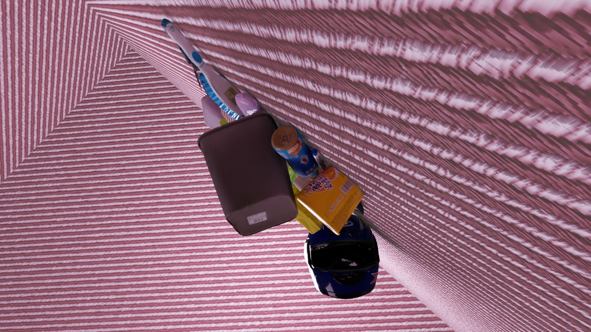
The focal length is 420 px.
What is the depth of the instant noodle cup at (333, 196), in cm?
97.5
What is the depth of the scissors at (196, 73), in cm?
111.9
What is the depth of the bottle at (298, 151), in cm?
98.6
